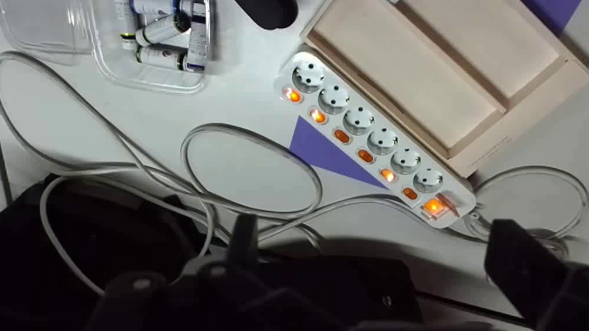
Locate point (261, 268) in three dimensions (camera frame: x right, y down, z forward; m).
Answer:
(-0.053, 0.166, 0.682)

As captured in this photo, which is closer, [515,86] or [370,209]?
[515,86]

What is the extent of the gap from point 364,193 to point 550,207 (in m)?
0.260

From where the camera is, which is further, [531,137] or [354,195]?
[354,195]

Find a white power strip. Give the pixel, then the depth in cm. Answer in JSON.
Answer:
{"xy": [348, 95], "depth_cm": 53.8}

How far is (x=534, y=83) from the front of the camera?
1.690ft

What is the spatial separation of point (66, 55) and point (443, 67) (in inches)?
20.30

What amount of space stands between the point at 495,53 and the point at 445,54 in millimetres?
58

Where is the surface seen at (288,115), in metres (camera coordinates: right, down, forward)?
(-0.008, -0.070, 0.608)

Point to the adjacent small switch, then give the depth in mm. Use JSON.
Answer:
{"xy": [410, 193], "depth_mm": 588}

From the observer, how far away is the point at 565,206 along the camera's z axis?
0.600 metres

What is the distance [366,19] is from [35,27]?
45.1cm

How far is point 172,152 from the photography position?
67.2 centimetres

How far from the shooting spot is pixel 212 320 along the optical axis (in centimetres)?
11.3

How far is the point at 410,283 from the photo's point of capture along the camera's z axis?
2.155ft

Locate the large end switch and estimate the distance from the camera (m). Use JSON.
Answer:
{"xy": [435, 207], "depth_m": 0.588}

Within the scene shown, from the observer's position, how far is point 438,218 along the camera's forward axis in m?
0.594

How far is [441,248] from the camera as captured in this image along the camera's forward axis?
26.52 inches

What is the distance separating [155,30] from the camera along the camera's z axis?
55.1 centimetres

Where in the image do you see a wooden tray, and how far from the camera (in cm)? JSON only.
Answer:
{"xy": [527, 116], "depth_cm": 52.6}

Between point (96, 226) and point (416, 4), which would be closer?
point (416, 4)
